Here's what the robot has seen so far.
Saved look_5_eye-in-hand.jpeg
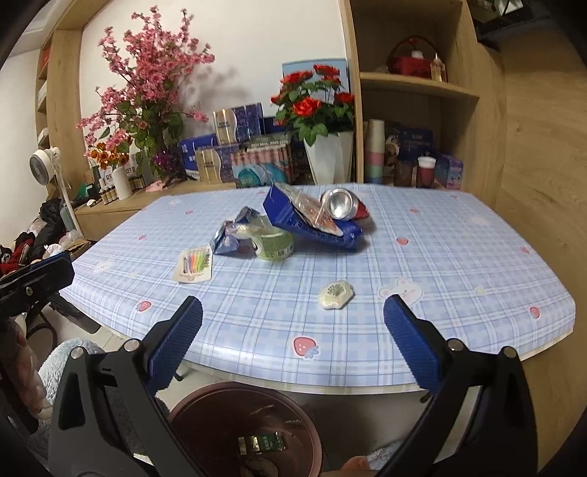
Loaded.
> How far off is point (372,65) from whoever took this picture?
approximately 70 cm
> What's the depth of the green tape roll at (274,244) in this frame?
approximately 36 cm
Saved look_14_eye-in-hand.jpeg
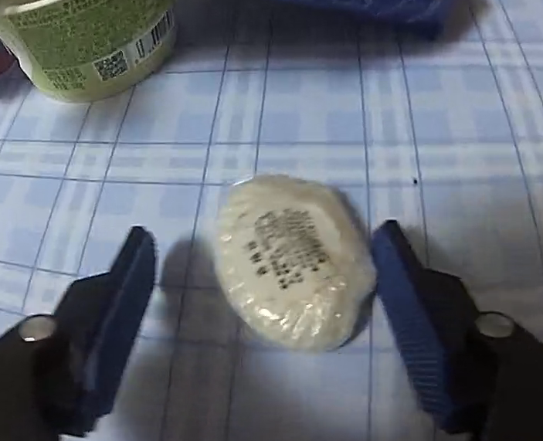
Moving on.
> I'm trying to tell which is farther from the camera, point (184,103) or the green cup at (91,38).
point (184,103)
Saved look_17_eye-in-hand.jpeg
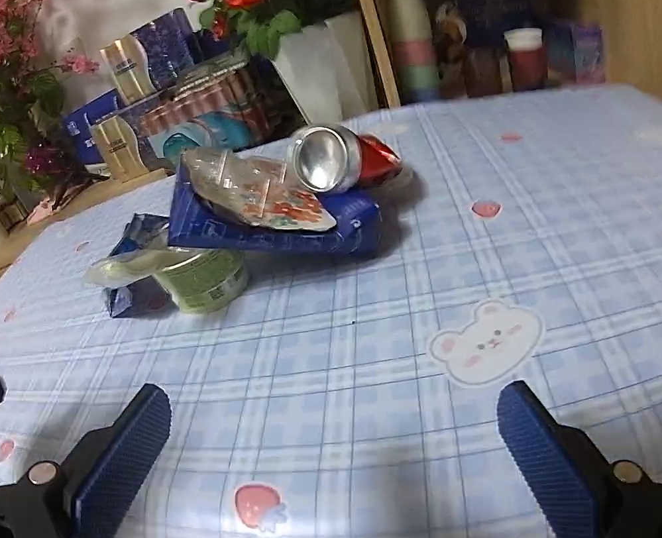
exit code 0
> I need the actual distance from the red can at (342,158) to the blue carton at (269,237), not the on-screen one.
approximately 9 cm
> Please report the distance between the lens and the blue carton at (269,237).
approximately 26 cm
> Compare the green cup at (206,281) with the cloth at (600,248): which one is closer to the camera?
the cloth
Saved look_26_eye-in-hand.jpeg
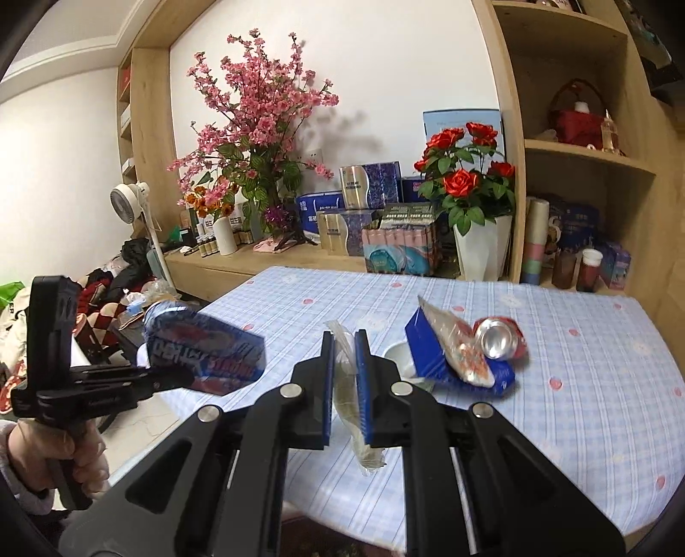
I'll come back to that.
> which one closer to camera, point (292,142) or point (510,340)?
point (510,340)
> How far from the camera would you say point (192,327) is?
approximately 18 cm
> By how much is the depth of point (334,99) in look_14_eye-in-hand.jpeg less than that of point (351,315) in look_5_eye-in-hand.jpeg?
10 cm
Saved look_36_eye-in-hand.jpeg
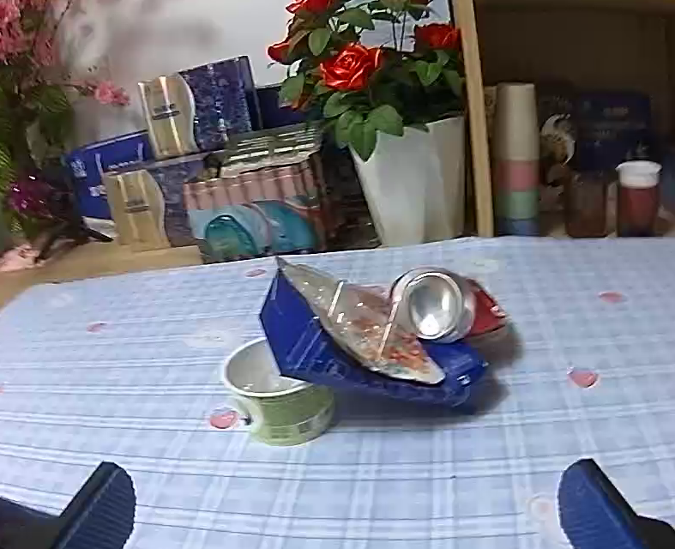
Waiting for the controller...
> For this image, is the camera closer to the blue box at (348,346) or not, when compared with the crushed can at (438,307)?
yep
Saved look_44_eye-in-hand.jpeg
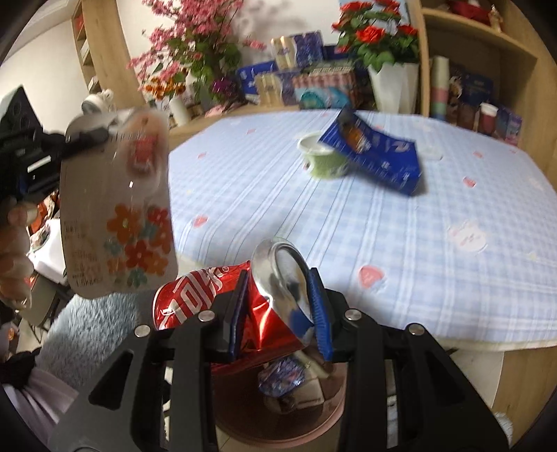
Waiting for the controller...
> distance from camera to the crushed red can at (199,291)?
approximately 12 cm
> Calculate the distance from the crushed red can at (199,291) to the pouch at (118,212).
approximately 9 cm
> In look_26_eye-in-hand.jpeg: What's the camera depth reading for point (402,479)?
approximately 23 cm
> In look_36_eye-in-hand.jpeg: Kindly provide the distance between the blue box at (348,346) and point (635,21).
approximately 90 cm
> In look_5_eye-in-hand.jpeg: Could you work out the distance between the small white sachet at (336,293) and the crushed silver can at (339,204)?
approximately 16 cm
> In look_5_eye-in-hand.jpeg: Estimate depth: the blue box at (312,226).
approximately 33 cm
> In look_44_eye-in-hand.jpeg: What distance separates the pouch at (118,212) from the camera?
approximately 13 cm
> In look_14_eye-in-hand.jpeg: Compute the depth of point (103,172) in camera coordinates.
approximately 15 cm
